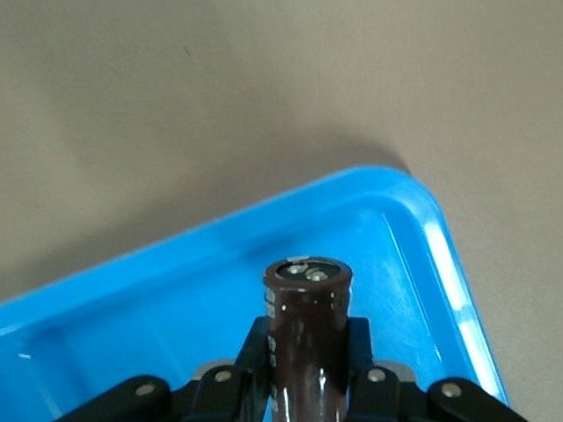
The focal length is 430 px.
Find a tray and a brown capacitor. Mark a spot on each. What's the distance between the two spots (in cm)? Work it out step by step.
Tray: pixel (169, 307), depth ≈ 23.5 cm
Brown capacitor: pixel (305, 287), depth ≈ 13.0 cm
Difference in the image plane ≈ 8.9 cm
Depth difference = 23.5 - 13.0 = 10.5 cm
Distance = √(difference in the image plane² + depth difference²) = √(8.9² + 10.5²) = 13.8 cm
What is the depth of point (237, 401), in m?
0.105
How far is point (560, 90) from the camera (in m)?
0.220
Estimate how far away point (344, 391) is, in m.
0.140
